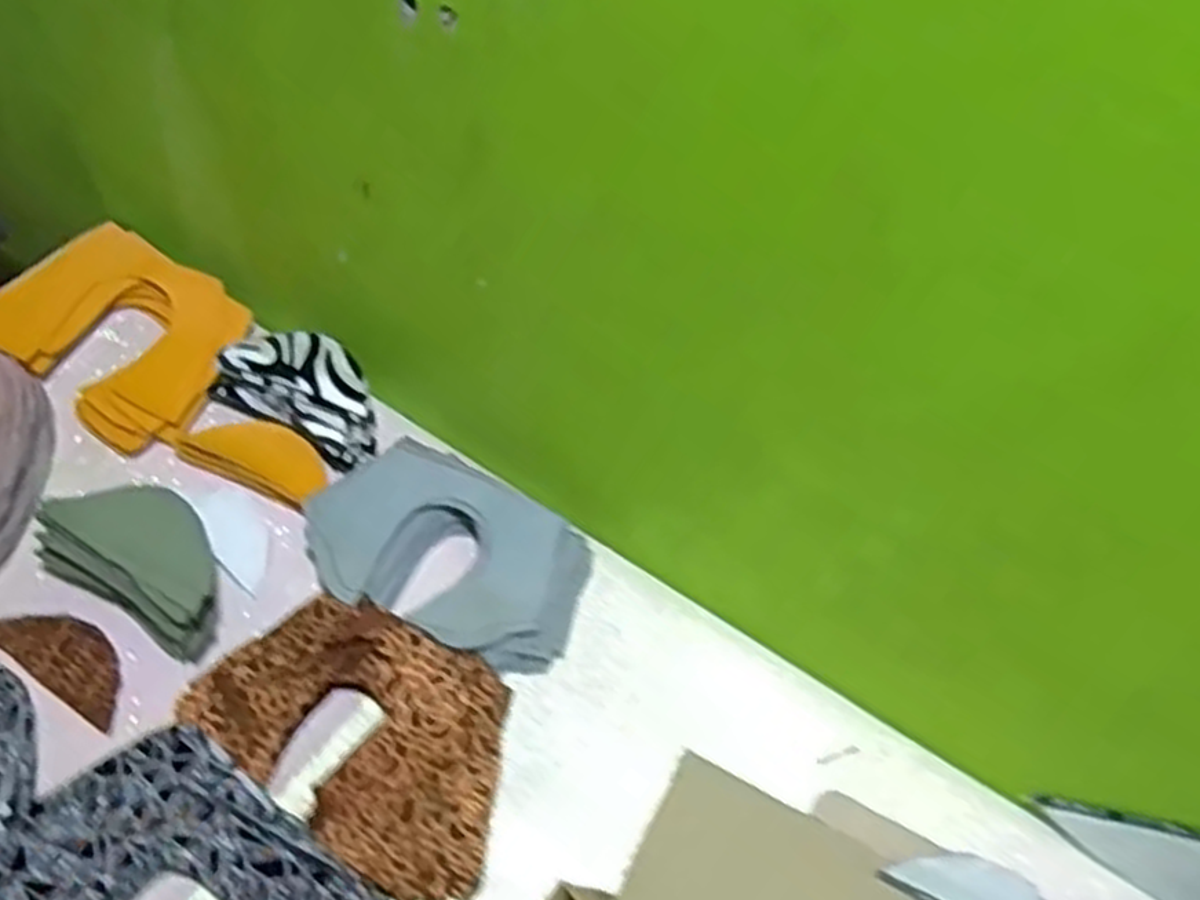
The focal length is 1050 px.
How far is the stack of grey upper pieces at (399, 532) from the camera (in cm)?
64.3
